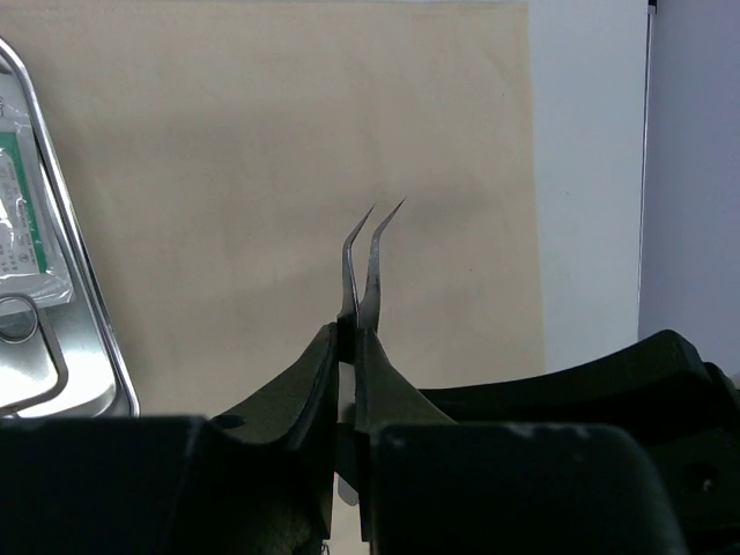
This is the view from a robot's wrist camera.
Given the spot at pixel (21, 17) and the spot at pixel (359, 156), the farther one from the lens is the spot at pixel (359, 156).
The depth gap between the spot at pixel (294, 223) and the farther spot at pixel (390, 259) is 6 centimetres.
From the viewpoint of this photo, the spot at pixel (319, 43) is 34 centimetres away.
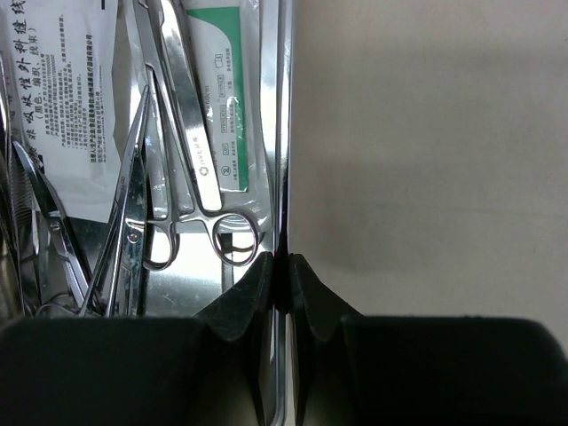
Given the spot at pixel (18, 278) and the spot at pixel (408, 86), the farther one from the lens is the spot at pixel (18, 278).
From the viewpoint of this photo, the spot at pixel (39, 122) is 16 centimetres away.
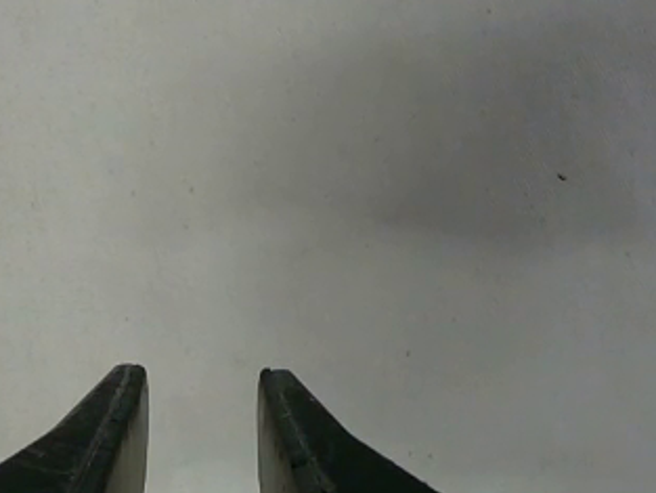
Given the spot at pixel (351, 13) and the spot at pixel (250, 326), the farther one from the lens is the spot at pixel (250, 326).
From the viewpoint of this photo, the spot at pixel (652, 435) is 20 centimetres away.
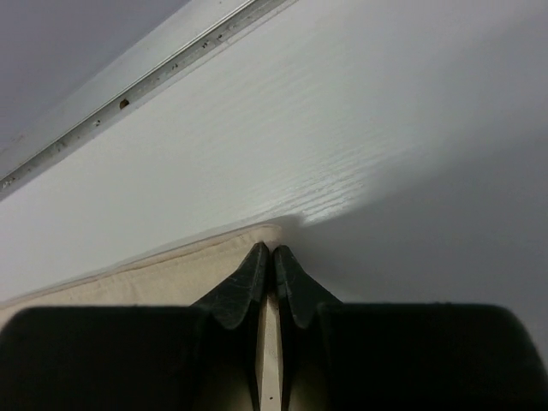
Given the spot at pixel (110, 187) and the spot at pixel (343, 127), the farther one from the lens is the spot at pixel (110, 187).
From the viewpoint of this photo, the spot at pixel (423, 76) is 12 centimetres away.
